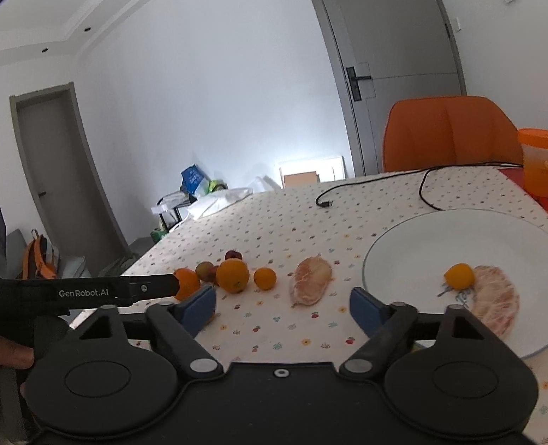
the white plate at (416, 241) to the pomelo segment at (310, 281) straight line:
0.12 m
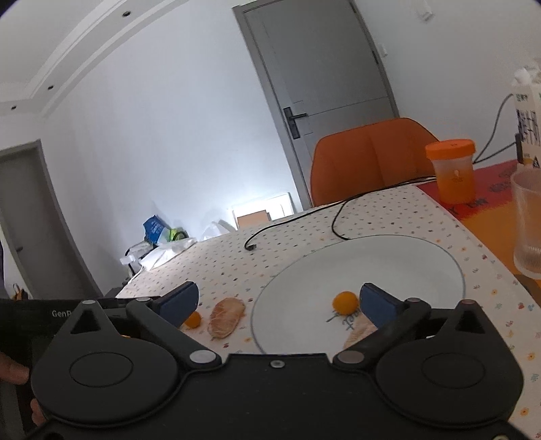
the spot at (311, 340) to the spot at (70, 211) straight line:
3.04 m
